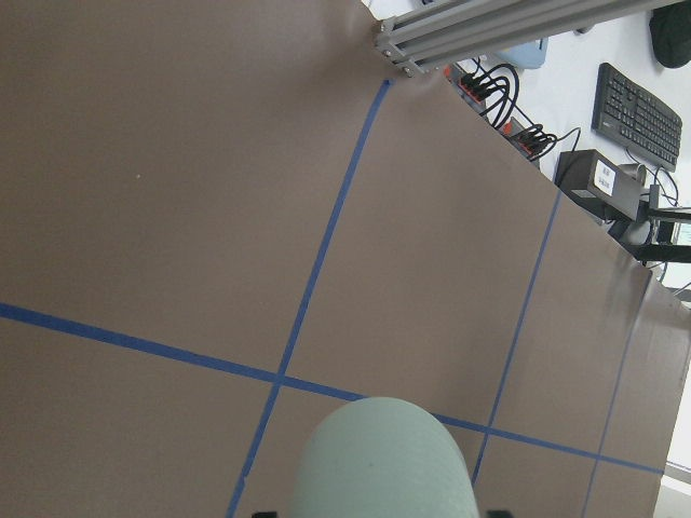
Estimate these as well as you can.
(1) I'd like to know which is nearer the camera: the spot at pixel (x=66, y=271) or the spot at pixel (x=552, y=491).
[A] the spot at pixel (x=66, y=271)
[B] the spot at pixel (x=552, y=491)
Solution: A
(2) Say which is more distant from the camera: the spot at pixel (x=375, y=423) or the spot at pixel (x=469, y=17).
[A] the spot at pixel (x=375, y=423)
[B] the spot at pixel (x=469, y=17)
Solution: B
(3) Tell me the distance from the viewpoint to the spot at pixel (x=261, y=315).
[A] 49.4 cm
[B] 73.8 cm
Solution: A
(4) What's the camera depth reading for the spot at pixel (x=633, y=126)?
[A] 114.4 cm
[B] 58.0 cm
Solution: A
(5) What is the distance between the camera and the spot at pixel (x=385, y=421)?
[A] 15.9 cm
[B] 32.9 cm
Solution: A
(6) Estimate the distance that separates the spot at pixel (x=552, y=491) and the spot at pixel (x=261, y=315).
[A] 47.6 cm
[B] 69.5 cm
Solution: B
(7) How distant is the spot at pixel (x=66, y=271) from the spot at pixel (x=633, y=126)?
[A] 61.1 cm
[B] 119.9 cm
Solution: B
